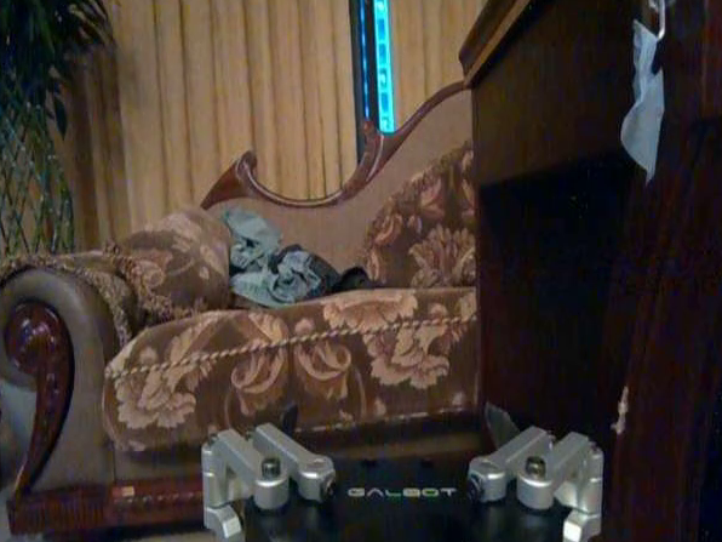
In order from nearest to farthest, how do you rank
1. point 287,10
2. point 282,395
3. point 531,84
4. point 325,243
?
point 531,84 < point 282,395 < point 325,243 < point 287,10

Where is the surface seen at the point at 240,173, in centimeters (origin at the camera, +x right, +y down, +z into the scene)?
(-56.9, -34.3, 188.4)

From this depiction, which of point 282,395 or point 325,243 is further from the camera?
point 325,243

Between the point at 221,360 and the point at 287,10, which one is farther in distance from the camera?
the point at 287,10

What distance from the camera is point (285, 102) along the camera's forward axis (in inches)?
94.83

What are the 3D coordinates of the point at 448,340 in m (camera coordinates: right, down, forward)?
(0.211, 0.124, 0.935)

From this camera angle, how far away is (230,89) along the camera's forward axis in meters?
2.410

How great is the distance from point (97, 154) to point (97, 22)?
594 millimetres

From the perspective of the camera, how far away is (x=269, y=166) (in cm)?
243.1

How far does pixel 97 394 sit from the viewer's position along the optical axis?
1.002 metres

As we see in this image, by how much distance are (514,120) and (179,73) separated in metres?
2.427

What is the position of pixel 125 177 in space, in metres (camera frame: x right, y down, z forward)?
(-1.437, -0.426, 2.428)

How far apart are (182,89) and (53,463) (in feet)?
6.107

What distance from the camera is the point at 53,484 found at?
1017 millimetres

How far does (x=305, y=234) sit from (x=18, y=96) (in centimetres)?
134.0

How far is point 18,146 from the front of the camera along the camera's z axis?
1.788 meters

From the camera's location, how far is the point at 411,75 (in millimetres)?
2399

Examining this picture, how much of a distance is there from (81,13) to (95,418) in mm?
1753

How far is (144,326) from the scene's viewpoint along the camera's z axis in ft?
3.619

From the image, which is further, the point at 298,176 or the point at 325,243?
the point at 298,176

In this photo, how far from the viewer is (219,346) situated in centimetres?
95.2

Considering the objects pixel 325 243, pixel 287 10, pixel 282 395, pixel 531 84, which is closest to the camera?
pixel 531 84

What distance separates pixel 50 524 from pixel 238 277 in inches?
29.09
